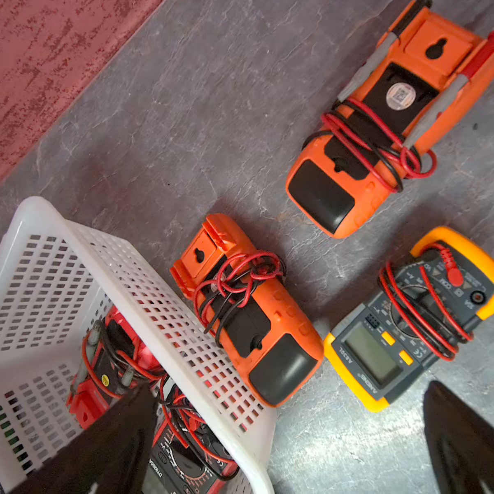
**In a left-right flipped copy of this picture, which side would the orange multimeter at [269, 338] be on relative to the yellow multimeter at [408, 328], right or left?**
right

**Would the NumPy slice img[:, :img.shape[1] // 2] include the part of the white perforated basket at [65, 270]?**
yes

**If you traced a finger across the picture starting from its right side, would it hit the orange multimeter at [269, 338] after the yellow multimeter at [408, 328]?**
yes

